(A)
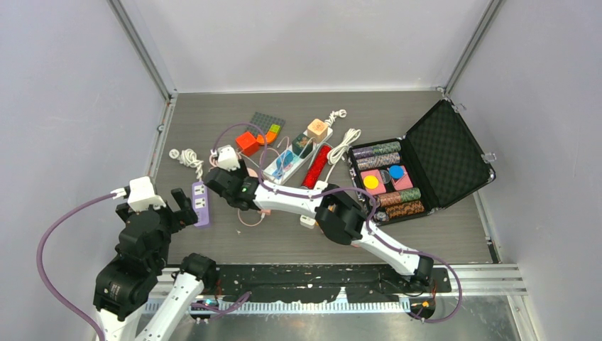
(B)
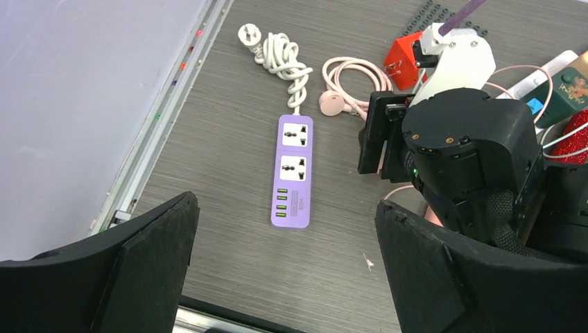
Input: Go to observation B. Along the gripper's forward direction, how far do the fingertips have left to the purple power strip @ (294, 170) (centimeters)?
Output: 17 cm.
